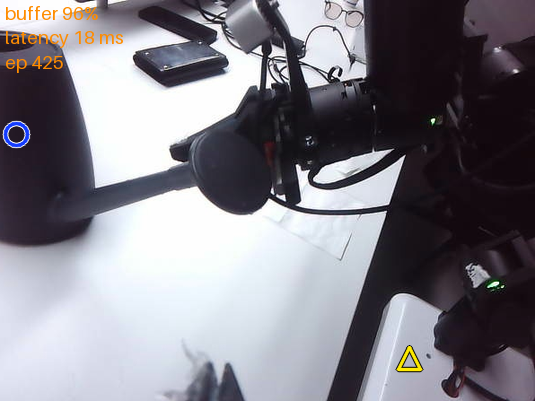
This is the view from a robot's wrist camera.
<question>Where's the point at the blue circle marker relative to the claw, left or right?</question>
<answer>Left</answer>
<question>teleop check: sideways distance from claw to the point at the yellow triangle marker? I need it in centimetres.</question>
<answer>17 cm to the right</answer>
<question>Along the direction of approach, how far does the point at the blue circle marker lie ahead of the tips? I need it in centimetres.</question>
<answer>26 cm</answer>
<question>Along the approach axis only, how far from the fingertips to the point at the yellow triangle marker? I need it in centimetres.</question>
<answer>25 cm</answer>
